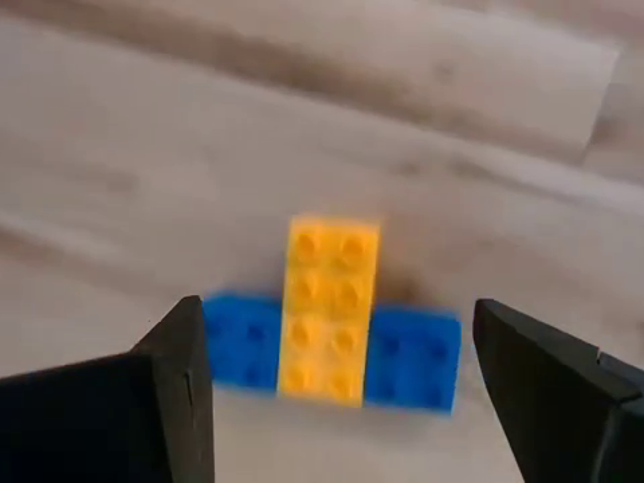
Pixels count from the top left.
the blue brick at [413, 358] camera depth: 148mm.
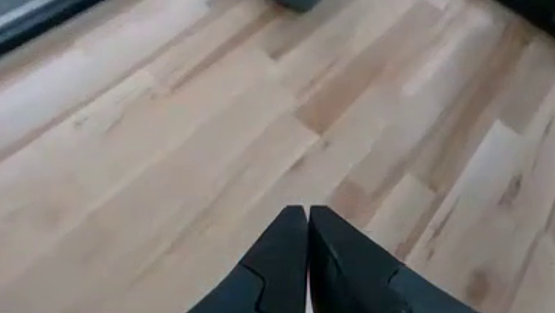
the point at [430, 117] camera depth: 517mm.
